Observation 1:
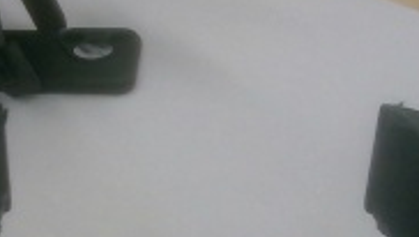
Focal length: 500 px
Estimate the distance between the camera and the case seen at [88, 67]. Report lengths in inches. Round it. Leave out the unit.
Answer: 13
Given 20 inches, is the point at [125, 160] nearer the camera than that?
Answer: yes
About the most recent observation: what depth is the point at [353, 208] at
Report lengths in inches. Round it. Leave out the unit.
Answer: 10
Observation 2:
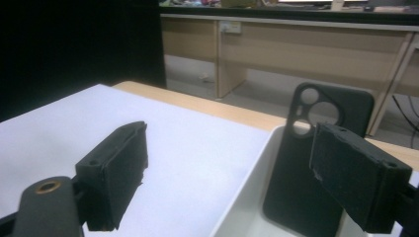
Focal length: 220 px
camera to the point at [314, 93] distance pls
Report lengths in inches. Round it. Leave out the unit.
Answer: 9
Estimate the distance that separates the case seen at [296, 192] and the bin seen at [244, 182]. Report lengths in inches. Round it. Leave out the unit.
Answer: 4
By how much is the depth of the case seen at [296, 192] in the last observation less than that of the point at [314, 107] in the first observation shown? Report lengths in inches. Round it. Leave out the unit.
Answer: 4
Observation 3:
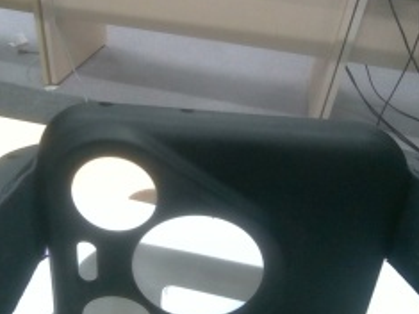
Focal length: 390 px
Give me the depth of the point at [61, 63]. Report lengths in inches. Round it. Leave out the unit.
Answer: 67
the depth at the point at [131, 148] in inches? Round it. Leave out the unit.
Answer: 3
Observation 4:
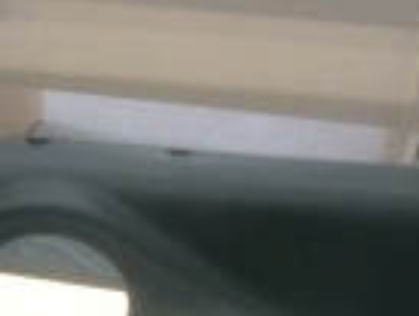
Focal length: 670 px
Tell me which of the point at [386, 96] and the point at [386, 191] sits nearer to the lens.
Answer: point at [386, 191]
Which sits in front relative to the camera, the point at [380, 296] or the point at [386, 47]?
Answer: point at [380, 296]
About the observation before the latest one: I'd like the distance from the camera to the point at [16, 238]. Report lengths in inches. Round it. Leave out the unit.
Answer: 3
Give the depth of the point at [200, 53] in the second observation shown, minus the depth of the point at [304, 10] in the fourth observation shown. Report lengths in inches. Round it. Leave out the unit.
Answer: 16
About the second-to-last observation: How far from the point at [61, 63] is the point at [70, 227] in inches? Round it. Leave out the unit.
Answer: 71
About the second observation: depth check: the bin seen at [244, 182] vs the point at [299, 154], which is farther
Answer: point at [299, 154]
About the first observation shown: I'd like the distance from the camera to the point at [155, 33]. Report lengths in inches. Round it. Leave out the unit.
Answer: 16
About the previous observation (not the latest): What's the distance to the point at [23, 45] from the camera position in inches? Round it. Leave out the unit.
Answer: 79
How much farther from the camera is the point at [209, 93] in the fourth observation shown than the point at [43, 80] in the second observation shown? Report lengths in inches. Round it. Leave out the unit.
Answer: 20
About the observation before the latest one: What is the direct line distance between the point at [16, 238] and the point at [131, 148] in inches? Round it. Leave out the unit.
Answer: 1
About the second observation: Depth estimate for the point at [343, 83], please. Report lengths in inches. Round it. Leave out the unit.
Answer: 56
